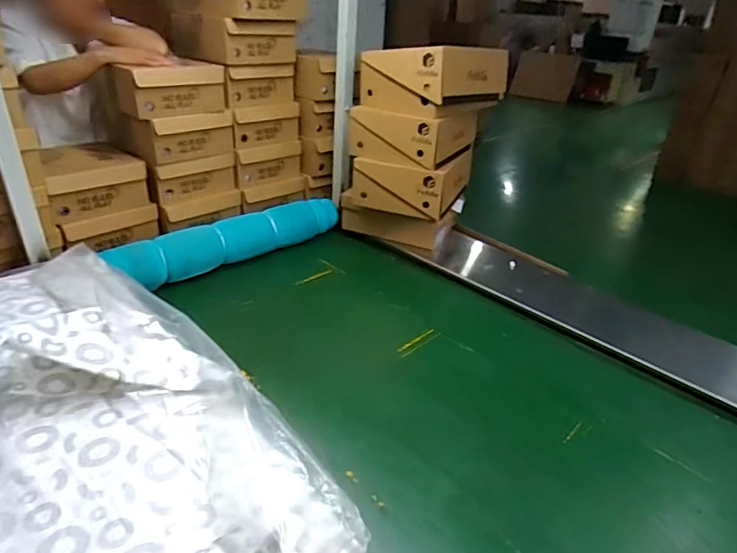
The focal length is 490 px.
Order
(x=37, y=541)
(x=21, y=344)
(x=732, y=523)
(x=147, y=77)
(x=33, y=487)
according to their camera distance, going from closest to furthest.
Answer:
(x=37, y=541), (x=33, y=487), (x=21, y=344), (x=732, y=523), (x=147, y=77)

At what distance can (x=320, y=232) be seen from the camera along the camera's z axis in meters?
1.537

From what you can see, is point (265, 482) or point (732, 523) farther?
point (732, 523)

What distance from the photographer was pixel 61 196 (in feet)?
3.827

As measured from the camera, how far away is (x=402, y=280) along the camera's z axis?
1.380 meters

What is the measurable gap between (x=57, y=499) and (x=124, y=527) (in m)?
0.092

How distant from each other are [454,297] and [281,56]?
0.886 metres

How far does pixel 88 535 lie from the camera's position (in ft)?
1.713

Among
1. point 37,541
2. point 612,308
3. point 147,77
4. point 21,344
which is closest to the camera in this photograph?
point 37,541

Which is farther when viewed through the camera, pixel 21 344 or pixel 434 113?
pixel 434 113

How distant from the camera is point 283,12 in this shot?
140.2cm

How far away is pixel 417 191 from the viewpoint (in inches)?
53.93

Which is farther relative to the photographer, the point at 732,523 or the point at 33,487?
the point at 732,523

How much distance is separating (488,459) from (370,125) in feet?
3.009

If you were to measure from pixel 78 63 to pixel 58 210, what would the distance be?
0.417 meters

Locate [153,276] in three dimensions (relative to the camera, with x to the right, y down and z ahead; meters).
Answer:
(-0.524, -0.001, 1.189)

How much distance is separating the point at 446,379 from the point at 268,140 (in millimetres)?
919

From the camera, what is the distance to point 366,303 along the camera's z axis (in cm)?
134.9

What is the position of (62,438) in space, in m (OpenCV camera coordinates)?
(-0.397, 0.210, 0.633)

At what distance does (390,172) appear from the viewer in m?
1.376

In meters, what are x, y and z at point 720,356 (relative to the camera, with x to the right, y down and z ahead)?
(0.899, 0.203, 1.245)

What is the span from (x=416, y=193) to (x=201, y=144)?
2.013ft

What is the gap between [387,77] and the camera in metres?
1.330
